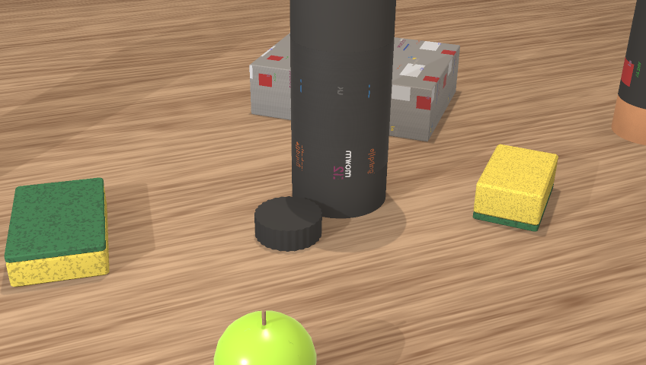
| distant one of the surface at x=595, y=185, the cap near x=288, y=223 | The surface at x=595, y=185 |
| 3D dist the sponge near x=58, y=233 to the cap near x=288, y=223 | 7.2 in |
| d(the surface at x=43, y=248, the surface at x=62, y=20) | 27.3 in |
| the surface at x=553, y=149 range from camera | 32.7 in |
